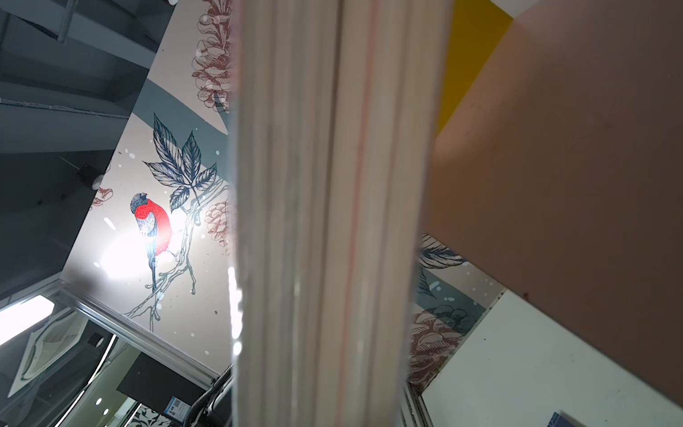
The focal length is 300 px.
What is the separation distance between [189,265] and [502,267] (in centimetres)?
77.1

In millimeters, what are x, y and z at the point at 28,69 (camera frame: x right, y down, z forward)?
(-2554, -1098, 2178)

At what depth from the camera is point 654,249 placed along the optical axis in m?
0.100

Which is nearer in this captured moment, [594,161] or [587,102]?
[594,161]

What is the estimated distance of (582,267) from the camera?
115mm

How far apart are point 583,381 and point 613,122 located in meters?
0.513

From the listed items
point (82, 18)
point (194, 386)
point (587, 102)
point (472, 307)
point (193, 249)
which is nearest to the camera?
point (587, 102)

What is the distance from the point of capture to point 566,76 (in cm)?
18.5

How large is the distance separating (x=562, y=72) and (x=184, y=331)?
0.896 metres

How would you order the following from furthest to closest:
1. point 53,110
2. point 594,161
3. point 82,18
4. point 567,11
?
point 53,110, point 82,18, point 567,11, point 594,161

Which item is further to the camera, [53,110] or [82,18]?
[53,110]

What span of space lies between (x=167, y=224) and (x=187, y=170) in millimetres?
143

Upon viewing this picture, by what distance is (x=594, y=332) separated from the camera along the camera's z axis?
3.93 inches

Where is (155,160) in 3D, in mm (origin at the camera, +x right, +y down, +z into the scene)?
(-459, -121, 693)

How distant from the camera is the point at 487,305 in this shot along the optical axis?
0.802 meters

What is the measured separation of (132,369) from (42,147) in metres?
2.152

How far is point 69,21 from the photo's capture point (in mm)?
1751

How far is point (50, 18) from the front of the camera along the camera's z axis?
164.1cm

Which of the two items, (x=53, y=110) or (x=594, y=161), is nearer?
(x=594, y=161)

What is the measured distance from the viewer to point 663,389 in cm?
8.1

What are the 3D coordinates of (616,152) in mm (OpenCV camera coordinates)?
(103, -21, 129)

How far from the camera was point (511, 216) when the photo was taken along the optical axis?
16.1 centimetres

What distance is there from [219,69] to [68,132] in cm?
242.4
